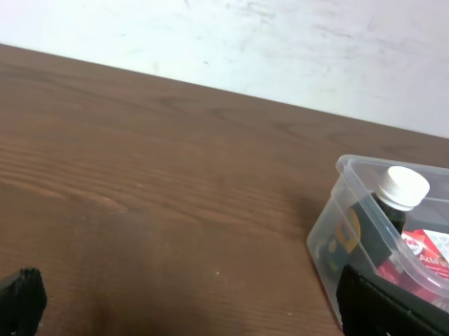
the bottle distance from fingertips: 21 centimetres
